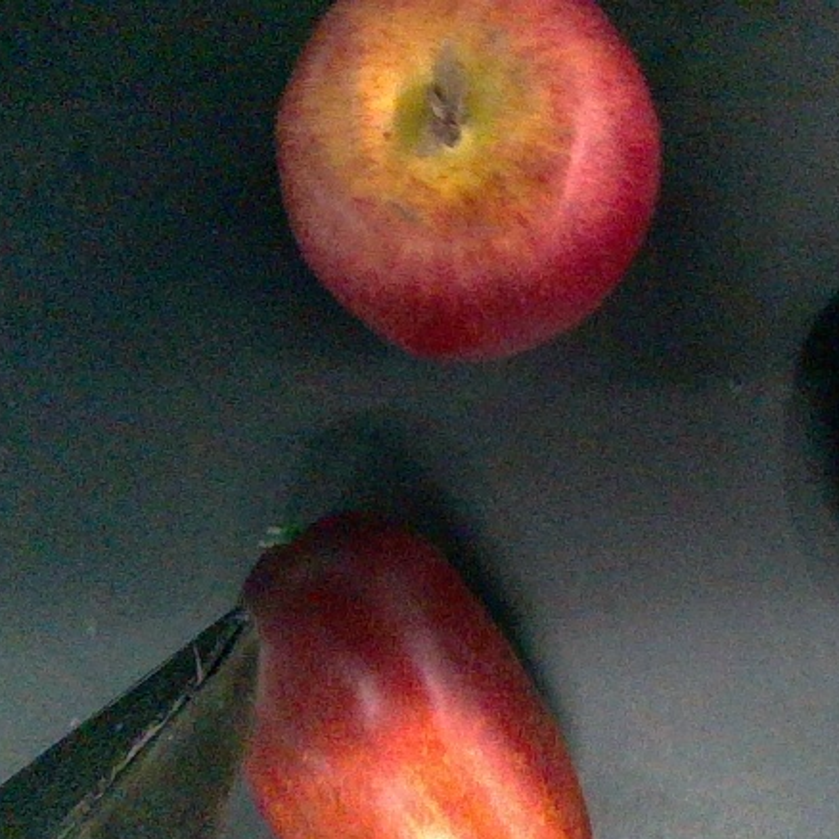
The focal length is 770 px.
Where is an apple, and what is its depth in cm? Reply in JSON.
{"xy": [470, 169], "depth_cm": 13.2}
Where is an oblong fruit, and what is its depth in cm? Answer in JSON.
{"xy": [414, 748], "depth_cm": 14.9}
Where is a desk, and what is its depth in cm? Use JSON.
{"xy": [68, 382], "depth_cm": 20.1}
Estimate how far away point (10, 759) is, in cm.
20.4
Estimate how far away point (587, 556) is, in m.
0.199
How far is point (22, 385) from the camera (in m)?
0.201
